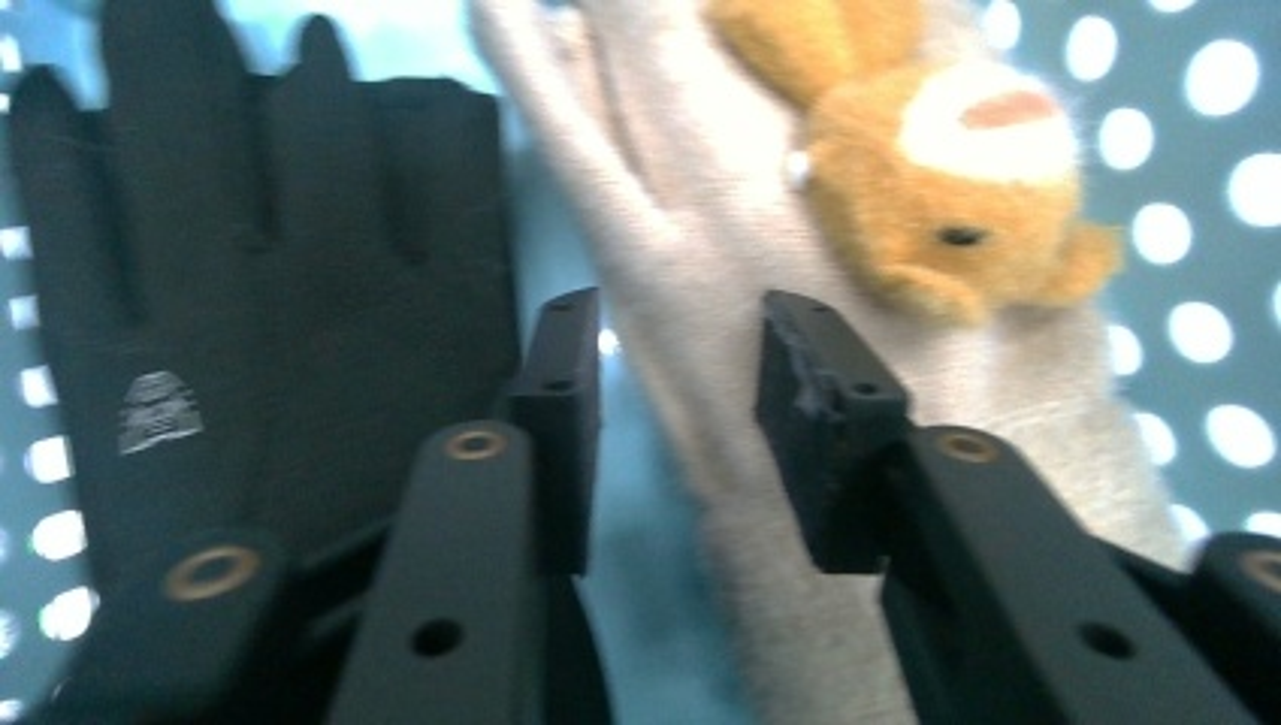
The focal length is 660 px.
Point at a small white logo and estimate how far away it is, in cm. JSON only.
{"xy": [158, 415], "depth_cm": 11.7}
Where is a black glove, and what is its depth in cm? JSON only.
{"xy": [264, 215], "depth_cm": 12.2}
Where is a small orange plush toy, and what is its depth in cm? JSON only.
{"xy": [941, 140], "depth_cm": 8.8}
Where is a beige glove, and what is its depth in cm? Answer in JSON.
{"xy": [666, 131], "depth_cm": 11.3}
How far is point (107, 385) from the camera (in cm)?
11.9
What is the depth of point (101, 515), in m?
0.116
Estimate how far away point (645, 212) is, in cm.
11.4
